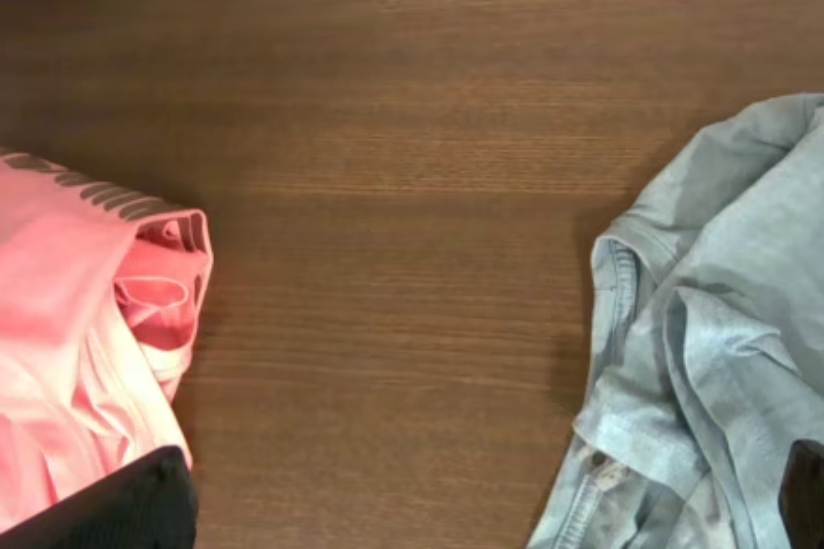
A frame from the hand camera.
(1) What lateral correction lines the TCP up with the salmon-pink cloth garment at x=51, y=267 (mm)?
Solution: 210 millimetres left
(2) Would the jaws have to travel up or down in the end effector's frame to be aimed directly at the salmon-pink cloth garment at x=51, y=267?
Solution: down
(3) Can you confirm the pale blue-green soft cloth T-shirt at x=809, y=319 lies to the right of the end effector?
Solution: yes
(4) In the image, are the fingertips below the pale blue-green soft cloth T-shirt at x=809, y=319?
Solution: yes
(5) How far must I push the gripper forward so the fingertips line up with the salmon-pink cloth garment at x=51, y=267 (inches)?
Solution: about 7.3 inches
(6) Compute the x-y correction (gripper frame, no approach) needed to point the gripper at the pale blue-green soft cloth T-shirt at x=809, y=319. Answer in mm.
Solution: 150 millimetres right and 78 millimetres down
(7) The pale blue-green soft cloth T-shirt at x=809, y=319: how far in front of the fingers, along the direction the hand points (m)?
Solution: about 0.174 metres
